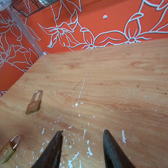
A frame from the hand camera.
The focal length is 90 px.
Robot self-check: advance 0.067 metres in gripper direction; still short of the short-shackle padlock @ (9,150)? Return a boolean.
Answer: True
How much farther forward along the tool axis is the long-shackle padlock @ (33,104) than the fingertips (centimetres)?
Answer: 26.7 centimetres.
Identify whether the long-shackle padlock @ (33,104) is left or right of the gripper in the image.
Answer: Left.
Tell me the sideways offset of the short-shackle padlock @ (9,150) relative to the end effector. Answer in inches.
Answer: 9.3 inches to the left.
